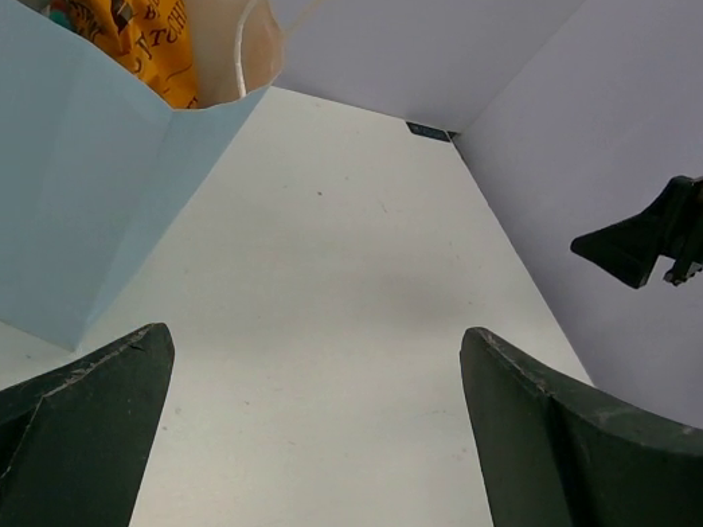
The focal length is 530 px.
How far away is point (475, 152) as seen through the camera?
1.080 meters

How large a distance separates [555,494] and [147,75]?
0.324 meters

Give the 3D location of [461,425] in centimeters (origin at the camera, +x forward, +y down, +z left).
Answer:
(62.3, 19.2, -13.0)

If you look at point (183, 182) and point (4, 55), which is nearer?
point (4, 55)

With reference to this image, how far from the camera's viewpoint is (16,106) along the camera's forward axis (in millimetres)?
276

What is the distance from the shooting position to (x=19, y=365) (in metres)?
0.403

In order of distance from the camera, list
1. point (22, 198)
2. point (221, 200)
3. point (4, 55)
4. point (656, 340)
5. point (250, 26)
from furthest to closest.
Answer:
point (656, 340) → point (221, 200) → point (250, 26) → point (22, 198) → point (4, 55)

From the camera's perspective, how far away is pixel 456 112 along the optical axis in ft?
3.432

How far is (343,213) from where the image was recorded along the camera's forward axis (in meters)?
0.735

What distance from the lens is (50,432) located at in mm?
86

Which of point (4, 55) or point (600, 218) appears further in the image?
point (600, 218)

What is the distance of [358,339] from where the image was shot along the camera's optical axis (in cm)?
61.4

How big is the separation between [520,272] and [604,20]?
433mm

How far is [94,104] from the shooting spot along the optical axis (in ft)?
0.877

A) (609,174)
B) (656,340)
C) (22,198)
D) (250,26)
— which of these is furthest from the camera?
(609,174)

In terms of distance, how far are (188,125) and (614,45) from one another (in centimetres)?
83.0

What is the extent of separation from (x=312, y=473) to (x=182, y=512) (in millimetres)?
126

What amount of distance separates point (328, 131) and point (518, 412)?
774 mm

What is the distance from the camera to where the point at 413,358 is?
0.644 m

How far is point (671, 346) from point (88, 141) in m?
0.827

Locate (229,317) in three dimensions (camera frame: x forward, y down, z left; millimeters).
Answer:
(534, 56, 125)

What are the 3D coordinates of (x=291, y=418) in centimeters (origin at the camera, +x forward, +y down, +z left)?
(50.6, 15.1, 5.9)

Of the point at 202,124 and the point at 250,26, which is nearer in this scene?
the point at 202,124
